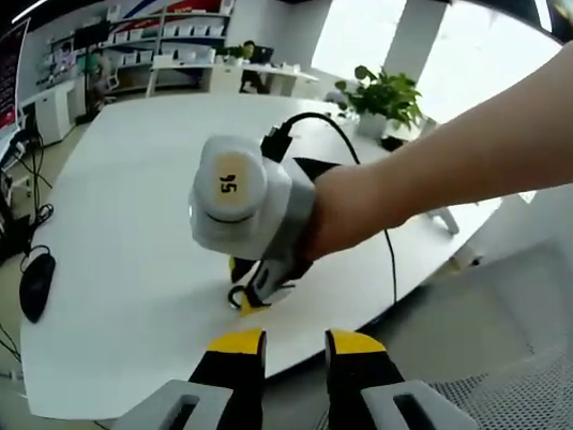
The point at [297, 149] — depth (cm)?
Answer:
Along the camera's viewing axis, the point at [297, 149] is 64.5 cm out.
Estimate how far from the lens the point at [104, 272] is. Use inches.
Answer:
In camera coordinates, the point at [104, 272] has a depth of 9.3 in.
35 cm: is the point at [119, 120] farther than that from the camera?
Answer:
Yes.
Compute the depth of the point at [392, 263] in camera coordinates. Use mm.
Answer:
The camera is separated from the point at [392, 263] by 350 mm.
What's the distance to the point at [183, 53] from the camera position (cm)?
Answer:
Measured from the camera, the point at [183, 53] is 346.1 cm away.
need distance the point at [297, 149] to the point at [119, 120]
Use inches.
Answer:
Measured point to point, the point at [297, 149] and the point at [119, 120] are 26.2 in apart.
